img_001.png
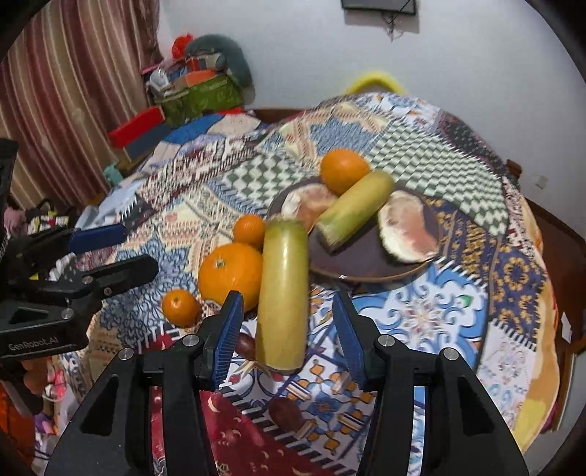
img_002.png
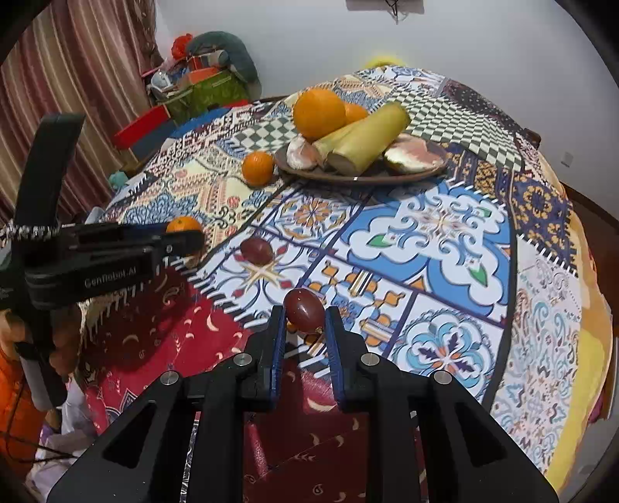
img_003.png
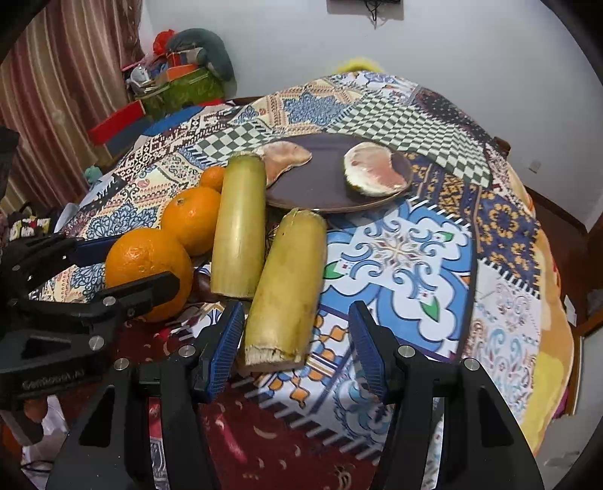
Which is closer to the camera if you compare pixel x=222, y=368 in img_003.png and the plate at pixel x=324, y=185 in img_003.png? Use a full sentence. Pixel x=222, y=368 in img_003.png and the plate at pixel x=324, y=185 in img_003.png differ in depth, and the closer of them is pixel x=222, y=368 in img_003.png.
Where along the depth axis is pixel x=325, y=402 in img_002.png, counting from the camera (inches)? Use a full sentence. Pixel x=325, y=402 in img_002.png lies at roughly 4.1 inches from the camera.
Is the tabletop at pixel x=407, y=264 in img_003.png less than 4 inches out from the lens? no
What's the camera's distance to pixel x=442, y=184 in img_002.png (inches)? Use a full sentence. The estimated depth of pixel x=442, y=184 in img_002.png from the camera is 7.4 inches.
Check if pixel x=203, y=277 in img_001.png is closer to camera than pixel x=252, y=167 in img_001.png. yes
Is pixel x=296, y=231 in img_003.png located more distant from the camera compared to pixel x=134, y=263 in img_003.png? yes
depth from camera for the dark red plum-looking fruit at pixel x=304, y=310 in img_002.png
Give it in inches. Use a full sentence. The dark red plum-looking fruit at pixel x=304, y=310 in img_002.png has a depth from the camera of 4.6 inches.
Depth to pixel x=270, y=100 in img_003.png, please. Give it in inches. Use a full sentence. Seen from the camera, pixel x=270, y=100 in img_003.png lies at a depth of 14.9 inches.
